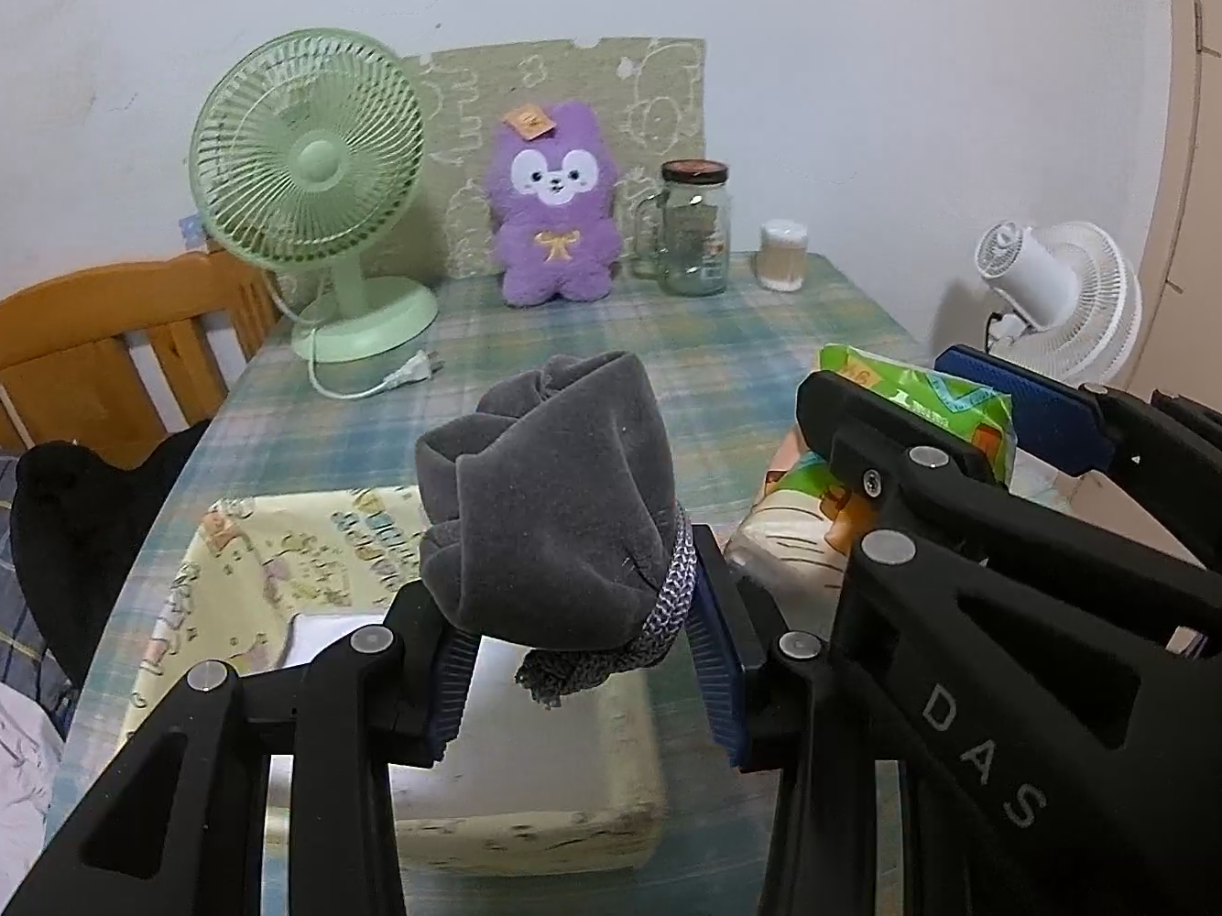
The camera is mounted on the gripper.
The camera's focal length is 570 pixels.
### If the two objects were actually the same size, which would look smaller in the image, the purple plush or the green fan?
the purple plush

### If I crop a thin strip at a time from the right side, which of the green fan or the purple plush stays in the picture longer?
the green fan

### To stop the purple plush from being pushed sideways into the green fan, which side of the purple plush should a stopper go on, left or right, as the camera sees it?
left

### In a depth map where nearer surfaces are rendered brighter, which of the purple plush or the green fan would appear darker?
the purple plush

